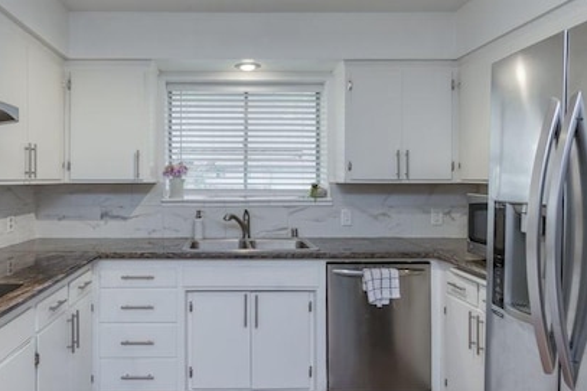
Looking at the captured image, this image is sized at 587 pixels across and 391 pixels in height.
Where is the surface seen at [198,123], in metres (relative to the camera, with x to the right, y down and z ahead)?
(-0.75, -0.56, 3.25)

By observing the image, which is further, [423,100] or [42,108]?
[423,100]

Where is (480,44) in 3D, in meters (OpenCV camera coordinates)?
(1.10, -0.91, 2.77)

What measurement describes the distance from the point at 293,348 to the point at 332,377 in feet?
0.93

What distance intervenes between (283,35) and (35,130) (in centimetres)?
168

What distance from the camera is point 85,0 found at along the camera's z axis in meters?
2.47

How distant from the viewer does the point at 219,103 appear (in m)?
3.27

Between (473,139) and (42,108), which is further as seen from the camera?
(473,139)

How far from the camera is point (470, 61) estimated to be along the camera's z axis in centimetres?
294

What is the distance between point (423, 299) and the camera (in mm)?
2716

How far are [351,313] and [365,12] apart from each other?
194 cm

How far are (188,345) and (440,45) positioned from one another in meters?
2.52

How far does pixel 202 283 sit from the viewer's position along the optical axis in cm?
252

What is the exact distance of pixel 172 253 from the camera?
2470mm

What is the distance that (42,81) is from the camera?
2334 millimetres

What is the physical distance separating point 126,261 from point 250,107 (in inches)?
60.0

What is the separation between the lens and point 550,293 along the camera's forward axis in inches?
52.6

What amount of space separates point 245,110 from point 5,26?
1.75 meters

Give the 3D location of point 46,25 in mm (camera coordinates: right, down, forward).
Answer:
(-1434, -992, 2291)

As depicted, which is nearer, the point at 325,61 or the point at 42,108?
the point at 42,108

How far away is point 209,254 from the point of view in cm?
250
